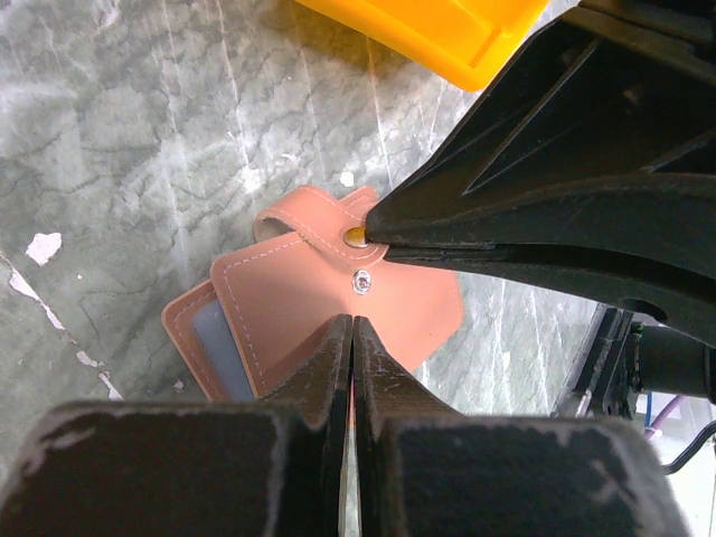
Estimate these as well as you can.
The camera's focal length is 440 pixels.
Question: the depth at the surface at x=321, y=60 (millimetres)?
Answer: About 180 millimetres.

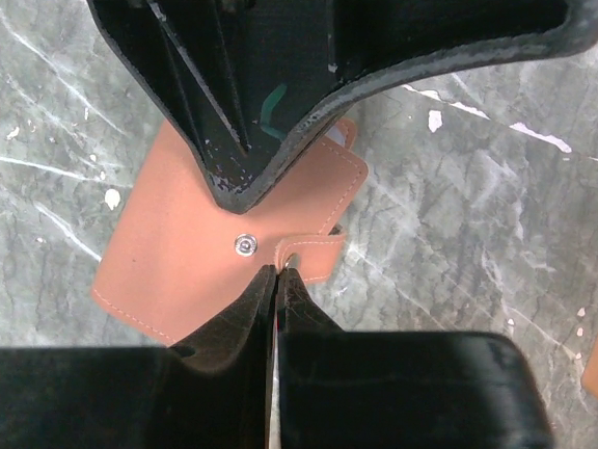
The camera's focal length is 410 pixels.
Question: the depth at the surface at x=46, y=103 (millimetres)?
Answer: About 164 millimetres.

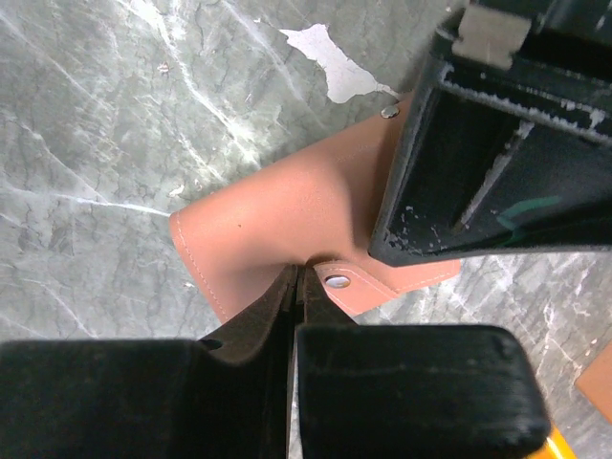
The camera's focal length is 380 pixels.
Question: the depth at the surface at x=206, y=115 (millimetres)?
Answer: About 136 millimetres.

